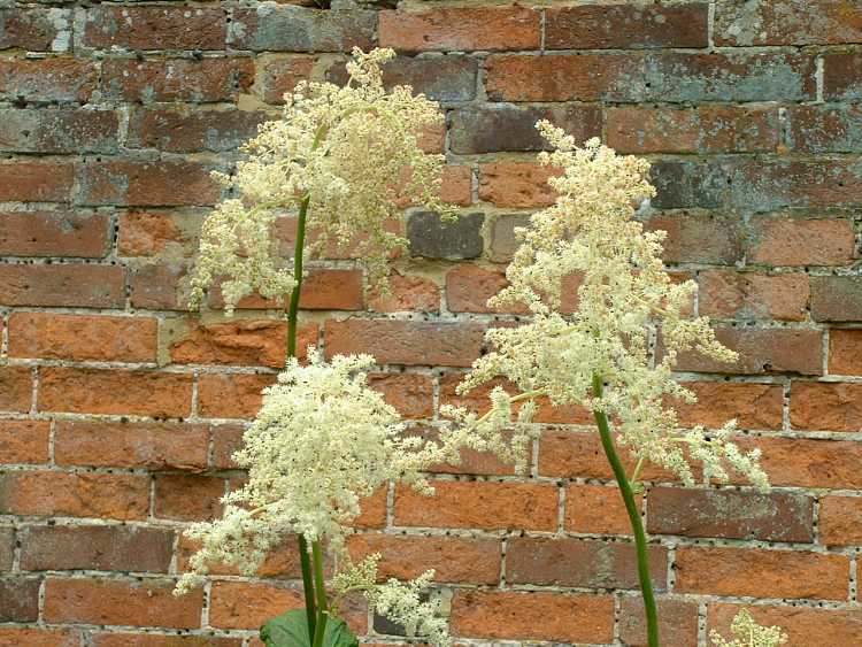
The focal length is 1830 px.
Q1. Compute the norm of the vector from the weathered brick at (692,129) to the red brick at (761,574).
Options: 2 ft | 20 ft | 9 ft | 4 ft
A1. 2 ft

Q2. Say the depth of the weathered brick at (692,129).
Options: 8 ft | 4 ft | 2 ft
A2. 8 ft

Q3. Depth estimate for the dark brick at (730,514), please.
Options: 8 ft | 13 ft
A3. 8 ft

